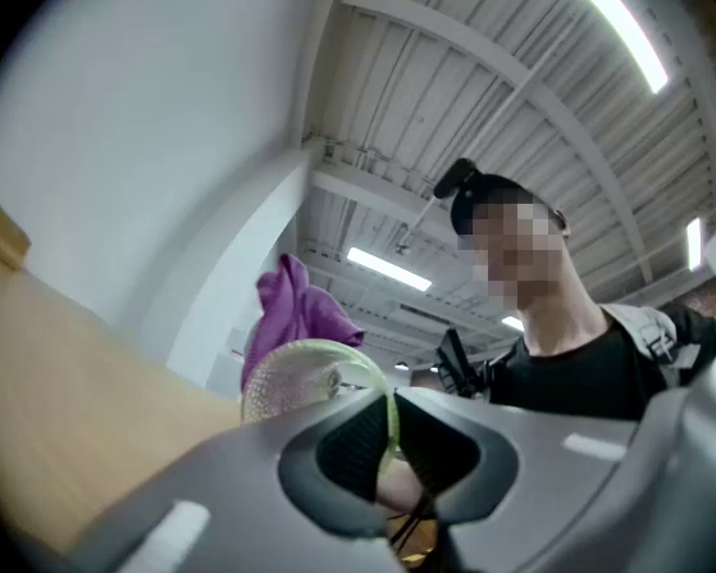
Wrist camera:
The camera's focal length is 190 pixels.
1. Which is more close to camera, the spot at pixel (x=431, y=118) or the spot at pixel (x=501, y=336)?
the spot at pixel (x=431, y=118)
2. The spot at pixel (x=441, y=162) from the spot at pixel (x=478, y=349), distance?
4.43 m
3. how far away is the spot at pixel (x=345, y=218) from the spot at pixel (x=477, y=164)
1.74 m
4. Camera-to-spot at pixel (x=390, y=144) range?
1.61 m
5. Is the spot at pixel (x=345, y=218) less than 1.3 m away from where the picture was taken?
no
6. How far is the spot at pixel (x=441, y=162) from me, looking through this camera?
1.60 m
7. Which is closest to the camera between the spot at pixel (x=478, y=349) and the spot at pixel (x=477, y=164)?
the spot at pixel (x=477, y=164)
